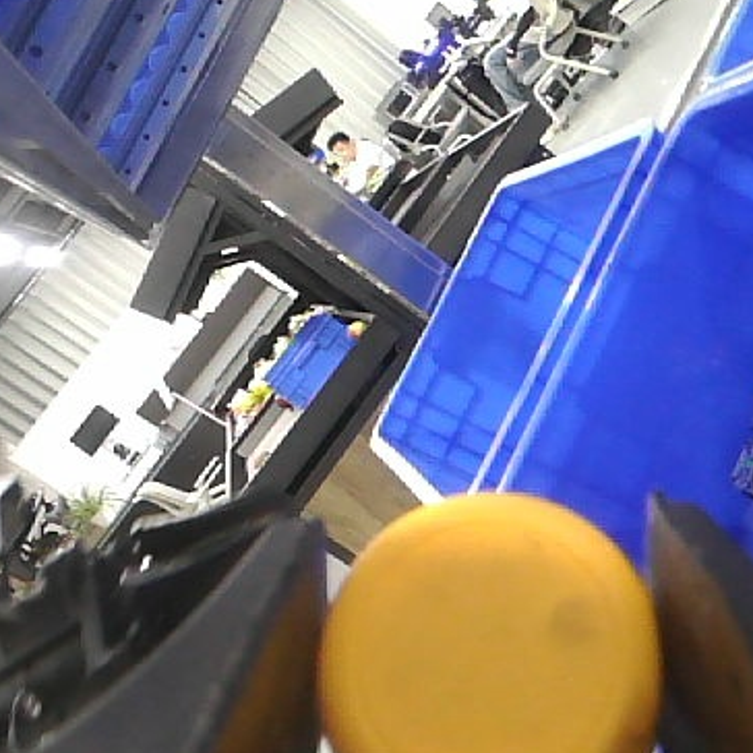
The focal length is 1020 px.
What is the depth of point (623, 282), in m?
0.65
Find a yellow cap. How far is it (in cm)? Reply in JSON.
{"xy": [493, 681], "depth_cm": 10.5}
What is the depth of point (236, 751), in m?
0.08
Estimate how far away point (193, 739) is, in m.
0.08
